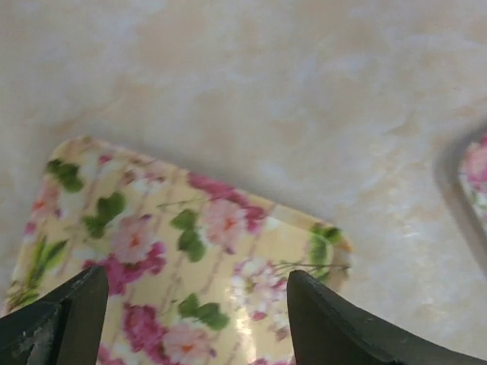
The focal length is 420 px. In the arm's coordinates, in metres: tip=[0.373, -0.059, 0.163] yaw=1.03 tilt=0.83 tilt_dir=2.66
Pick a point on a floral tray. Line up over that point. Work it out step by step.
Floral tray: at (196, 245)
Going straight down, the gripper lands at: (205, 247)
Error right in the image: about -0.006 m
Error up in the image: about 0.000 m
Image right, in the arm's axes = (cos(yaw), sin(yaw)) = (cos(1.03), sin(1.03)) = (0.515, 0.857)
Image up, in the arm's axes = (-sin(yaw), cos(yaw)) = (-0.857, 0.515)
Move = error right * image right + error up * image up = -0.006 * (0.515, 0.857) + 0.000 * (-0.857, 0.515) = (-0.003, -0.005) m
Target = tip + move = (0.373, -0.059) + (-0.003, -0.005) = (0.370, -0.064) m
Length of the move = sqrt((-0.003)^2 + (-0.005)^2) = 0.006 m
Lined up already (within 0.02 m)? 0.006 < 0.02, so yes
